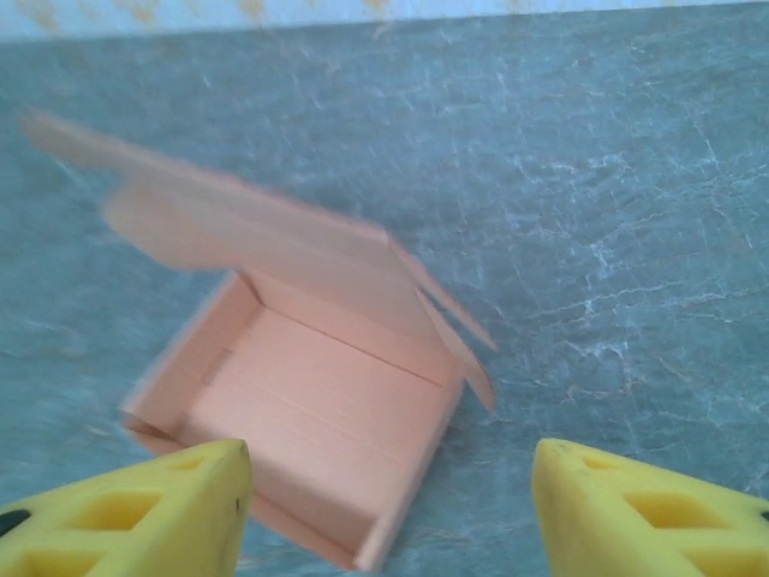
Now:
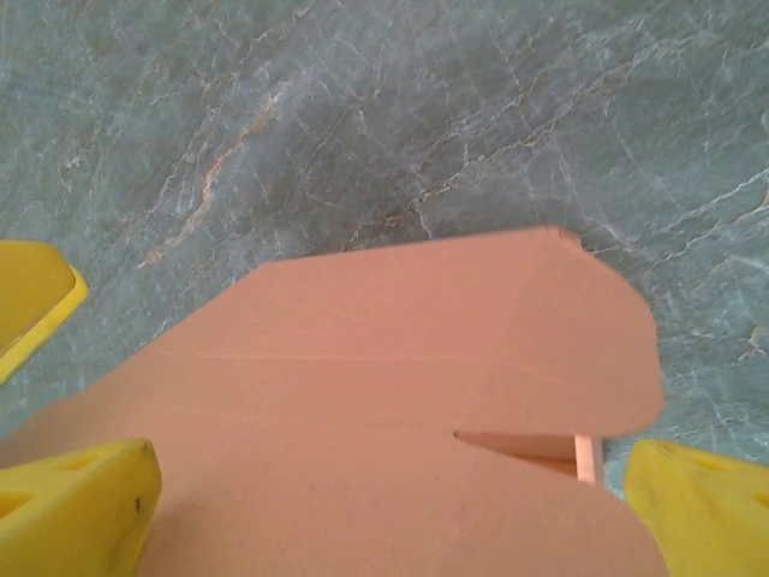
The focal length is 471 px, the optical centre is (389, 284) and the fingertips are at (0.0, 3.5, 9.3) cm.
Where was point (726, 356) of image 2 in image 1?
[552, 399]
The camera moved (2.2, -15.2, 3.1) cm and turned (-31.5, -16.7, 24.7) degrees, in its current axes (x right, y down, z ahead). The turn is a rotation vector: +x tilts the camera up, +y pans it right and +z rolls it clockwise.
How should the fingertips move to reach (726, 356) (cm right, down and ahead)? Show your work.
Same point in image 1: (552, 399)
Lens distortion: small
Corrected for the turn = (552, 399) rotated by (31.5, 16.7, -24.7) degrees = (726, -2)
Disparity in y = -2 - 356 = -358 px
Pixels from centre = -2 - 284 = -286 px
Depth = (focal length × move down - pixels from centre × move ahead) / disparity = (471 × (-15.2) - (-286) × 3.1) / (-358) = (-7159.2 - (-886.6)) / (-358) = -6272.6 / (-358) = 17.5 cm
Right of the camera ≈ 12.7 cm
Down from the camera ≈ 2.7 cm
From the fingertips = (right, down, depth) - fingertips = (12.7, 2.7, 17.5) - (0.0, 3.5, 9.3) = (12.7, -0.8, 8.2) cm
Would closing now pinch that exact spot? no
